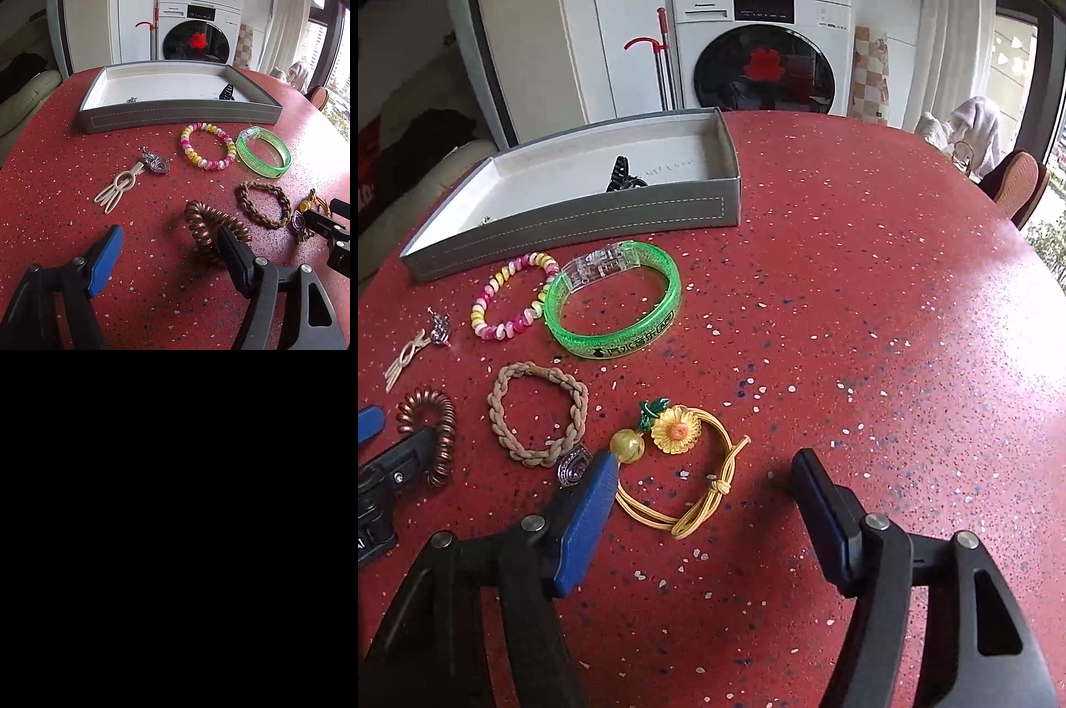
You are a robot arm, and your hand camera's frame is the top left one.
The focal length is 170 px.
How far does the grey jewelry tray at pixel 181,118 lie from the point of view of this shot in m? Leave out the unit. 0.203
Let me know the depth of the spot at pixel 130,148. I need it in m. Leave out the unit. 0.177
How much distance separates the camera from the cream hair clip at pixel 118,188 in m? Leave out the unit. 0.140
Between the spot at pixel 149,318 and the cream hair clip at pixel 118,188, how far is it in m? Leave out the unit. 0.110
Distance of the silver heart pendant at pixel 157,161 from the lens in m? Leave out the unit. 0.160
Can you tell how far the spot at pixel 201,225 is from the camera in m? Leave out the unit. 0.109
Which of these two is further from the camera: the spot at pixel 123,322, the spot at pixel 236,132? spot at pixel 236,132
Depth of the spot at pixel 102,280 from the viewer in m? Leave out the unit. 0.067
